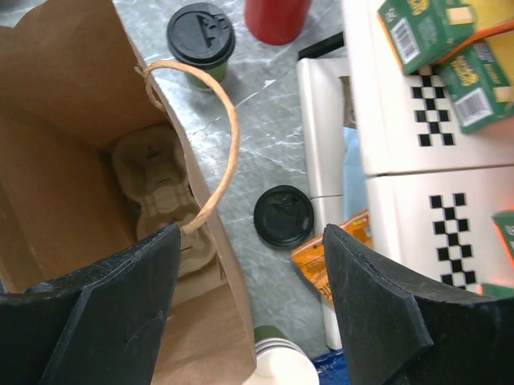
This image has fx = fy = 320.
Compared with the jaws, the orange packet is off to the right.
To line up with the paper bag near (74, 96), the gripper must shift left.
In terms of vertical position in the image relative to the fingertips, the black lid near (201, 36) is further up.
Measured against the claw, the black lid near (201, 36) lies left.
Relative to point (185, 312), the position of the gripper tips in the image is higher.
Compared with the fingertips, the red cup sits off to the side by 2.1cm right.
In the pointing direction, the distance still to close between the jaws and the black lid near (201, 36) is 33.3cm.
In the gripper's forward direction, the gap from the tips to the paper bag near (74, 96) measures 17.7cm.
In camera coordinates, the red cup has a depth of 48.5cm.
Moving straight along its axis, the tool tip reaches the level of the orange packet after 13.4cm.
